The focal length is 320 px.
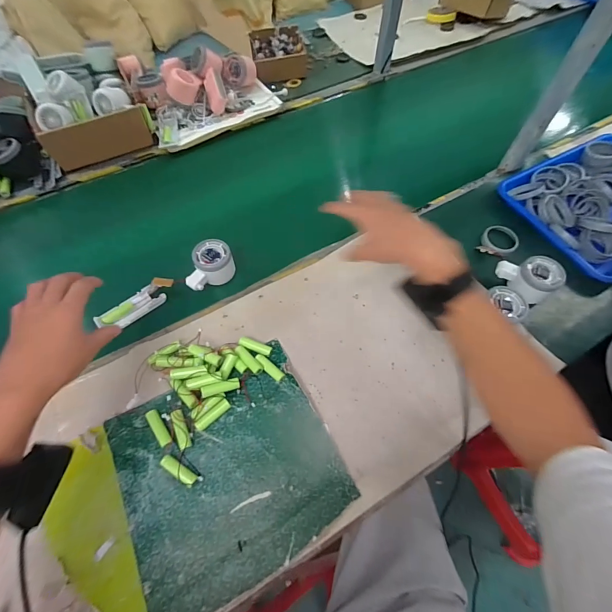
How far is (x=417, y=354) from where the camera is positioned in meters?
0.467

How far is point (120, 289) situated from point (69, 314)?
0.502 metres

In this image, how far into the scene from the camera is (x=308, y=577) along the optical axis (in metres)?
0.779

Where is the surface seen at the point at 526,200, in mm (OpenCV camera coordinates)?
(391, -188, 569)

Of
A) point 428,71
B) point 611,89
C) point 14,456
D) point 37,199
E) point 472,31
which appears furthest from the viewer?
point 611,89

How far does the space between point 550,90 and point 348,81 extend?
0.474 metres

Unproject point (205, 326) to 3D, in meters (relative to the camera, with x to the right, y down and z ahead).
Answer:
(-0.152, 0.031, 0.485)

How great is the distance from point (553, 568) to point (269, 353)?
0.343m

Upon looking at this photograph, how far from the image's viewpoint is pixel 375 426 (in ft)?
1.361

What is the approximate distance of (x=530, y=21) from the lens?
91.0cm

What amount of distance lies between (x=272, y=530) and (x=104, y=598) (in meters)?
0.181

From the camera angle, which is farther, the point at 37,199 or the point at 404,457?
the point at 37,199

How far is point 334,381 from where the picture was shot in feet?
1.461

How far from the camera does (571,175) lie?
1.929ft

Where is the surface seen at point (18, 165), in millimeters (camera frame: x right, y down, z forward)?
(-573, -280, 638)

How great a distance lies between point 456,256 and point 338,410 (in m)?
0.243

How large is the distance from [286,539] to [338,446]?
11.4 cm

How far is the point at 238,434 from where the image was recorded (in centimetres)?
41.3

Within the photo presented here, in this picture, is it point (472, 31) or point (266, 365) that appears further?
point (472, 31)

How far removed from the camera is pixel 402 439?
404mm

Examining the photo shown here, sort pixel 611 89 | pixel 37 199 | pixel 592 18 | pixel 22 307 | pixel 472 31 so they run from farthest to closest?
pixel 611 89, pixel 472 31, pixel 37 199, pixel 592 18, pixel 22 307

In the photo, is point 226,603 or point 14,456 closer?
point 14,456

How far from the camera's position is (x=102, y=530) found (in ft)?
1.183
